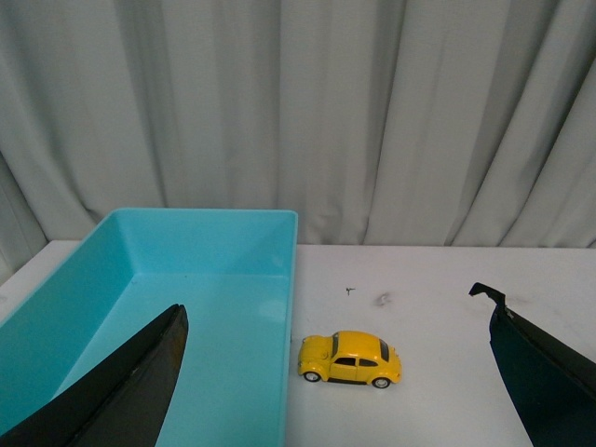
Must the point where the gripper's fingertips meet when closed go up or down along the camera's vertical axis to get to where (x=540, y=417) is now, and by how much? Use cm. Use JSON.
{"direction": "down", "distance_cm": 2.0}

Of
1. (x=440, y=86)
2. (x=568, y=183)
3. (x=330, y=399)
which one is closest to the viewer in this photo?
(x=330, y=399)

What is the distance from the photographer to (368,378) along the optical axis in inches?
14.48

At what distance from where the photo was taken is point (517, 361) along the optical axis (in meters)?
0.088

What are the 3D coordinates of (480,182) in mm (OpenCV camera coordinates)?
(262, -66, 529)

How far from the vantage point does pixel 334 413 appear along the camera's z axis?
0.351 meters

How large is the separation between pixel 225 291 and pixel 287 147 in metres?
0.206

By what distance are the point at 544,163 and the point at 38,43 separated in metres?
0.662

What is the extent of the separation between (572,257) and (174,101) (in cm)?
62.9

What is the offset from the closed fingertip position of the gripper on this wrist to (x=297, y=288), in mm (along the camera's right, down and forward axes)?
(-9, 59, 404)

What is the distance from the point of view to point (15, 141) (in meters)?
0.487

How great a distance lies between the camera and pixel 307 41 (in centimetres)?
40.9

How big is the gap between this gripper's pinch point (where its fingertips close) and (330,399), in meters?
0.302

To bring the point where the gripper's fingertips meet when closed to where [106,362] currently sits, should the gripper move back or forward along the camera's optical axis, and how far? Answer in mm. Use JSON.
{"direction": "back", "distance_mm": 27}

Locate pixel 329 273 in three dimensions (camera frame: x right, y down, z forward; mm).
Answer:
(45, 64, 535)

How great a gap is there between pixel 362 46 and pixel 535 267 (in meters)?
0.413

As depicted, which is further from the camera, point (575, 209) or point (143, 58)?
point (575, 209)

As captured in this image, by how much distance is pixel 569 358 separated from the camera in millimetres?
77

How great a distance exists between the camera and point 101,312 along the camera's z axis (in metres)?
0.440

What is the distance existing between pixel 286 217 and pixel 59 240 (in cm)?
39.6

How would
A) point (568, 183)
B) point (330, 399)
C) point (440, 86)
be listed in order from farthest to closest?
point (568, 183), point (440, 86), point (330, 399)

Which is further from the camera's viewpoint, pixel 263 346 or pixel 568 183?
pixel 568 183

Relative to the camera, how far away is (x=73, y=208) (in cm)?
55.1

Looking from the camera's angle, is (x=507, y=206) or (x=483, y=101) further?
(x=507, y=206)

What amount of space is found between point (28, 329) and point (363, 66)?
17.04 inches

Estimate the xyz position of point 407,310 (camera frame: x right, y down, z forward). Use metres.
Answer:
(0.140, 0.104, 0.473)

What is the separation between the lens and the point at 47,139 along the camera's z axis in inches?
19.15
